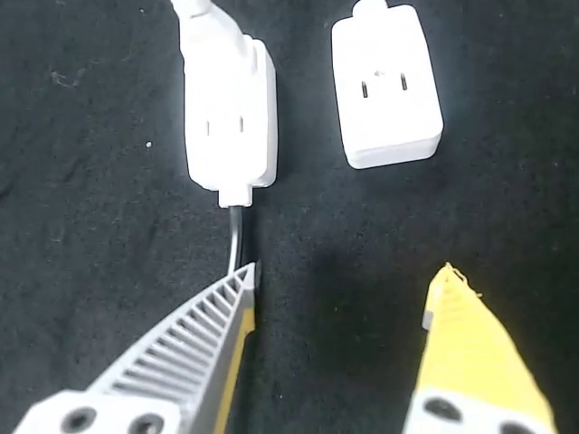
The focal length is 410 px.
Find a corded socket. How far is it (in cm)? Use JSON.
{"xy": [230, 117], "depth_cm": 13.7}
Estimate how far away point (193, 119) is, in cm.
14.0
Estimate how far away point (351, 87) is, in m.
0.13
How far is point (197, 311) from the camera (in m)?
0.10
